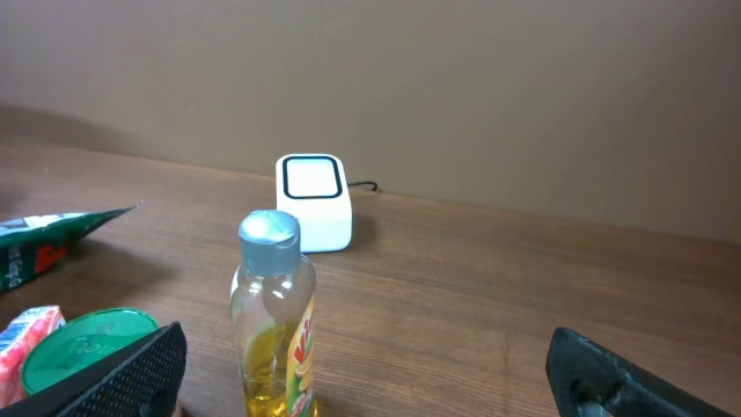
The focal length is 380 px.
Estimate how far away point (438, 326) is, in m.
0.362
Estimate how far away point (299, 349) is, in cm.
21.2
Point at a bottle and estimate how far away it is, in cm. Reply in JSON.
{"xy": [276, 279], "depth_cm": 19.6}
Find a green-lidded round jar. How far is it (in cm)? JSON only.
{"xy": [109, 329], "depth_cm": 22.5}
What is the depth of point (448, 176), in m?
0.612
